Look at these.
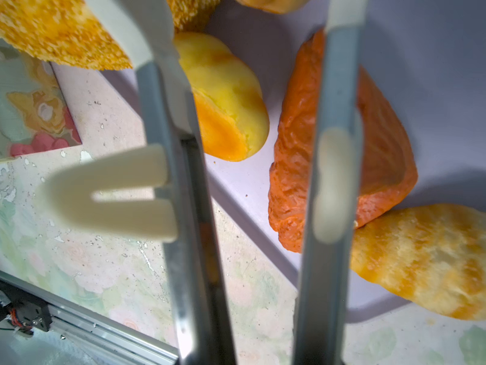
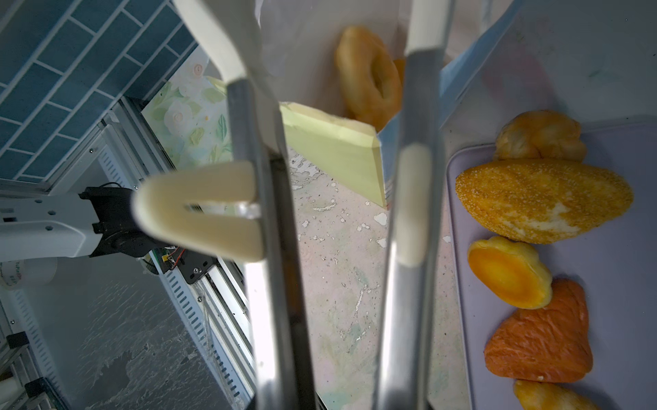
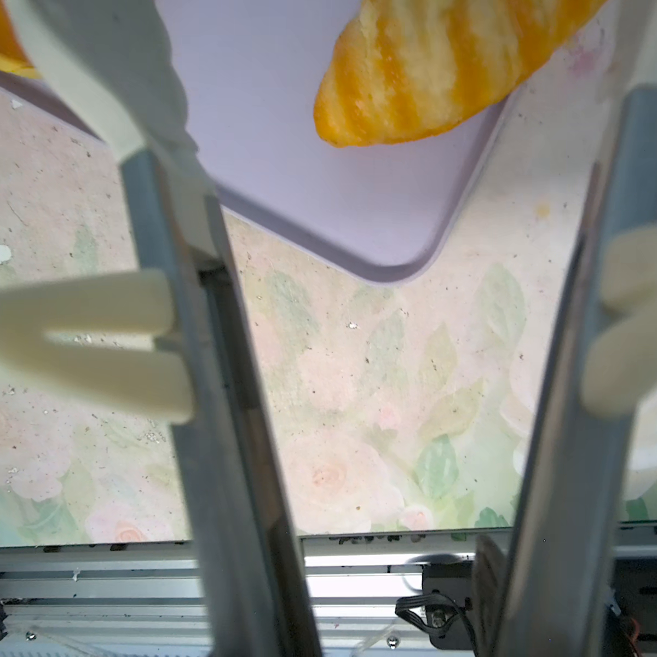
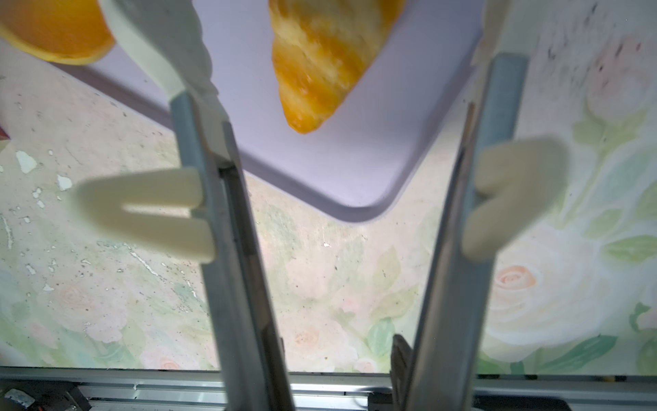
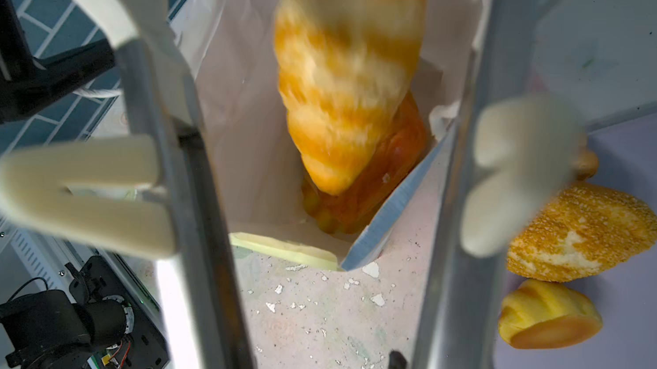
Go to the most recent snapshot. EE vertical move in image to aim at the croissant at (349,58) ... Up
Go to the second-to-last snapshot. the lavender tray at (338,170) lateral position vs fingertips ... 0.5 cm to the right
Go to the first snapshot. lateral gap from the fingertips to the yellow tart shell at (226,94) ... 1.2 cm to the left
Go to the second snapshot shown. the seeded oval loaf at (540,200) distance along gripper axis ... 16.5 cm
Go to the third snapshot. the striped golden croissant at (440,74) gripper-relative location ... 2.5 cm to the right, 11.1 cm up, 11.2 cm forward
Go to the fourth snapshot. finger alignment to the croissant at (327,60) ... 0.2 cm to the left, 10.0 cm up
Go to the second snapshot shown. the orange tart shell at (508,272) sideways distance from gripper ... 21.4 cm to the right
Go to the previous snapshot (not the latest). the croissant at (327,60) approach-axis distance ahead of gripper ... 7.3 cm
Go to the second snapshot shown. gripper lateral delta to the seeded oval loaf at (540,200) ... 22.4 cm to the right
